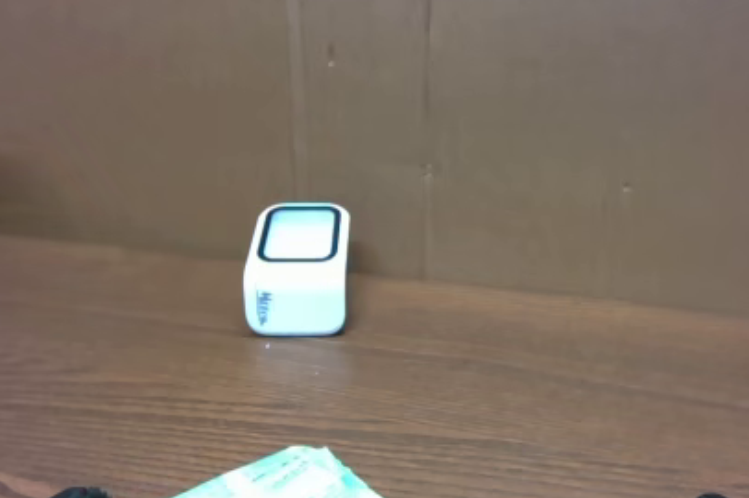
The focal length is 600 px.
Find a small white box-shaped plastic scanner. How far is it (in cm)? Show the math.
Position in the image: (296, 268)
Edge pixels: (246, 269), (345, 269)
Apparent span = 345 - 246 = 99 px
True span ≈ 8.7 cm
Depth = focal length · true span / apparent span = 600 · 8.7 / 99 = 52.7 cm
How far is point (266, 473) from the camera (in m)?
0.22
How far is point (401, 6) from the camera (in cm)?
55.6
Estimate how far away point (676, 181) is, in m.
0.55
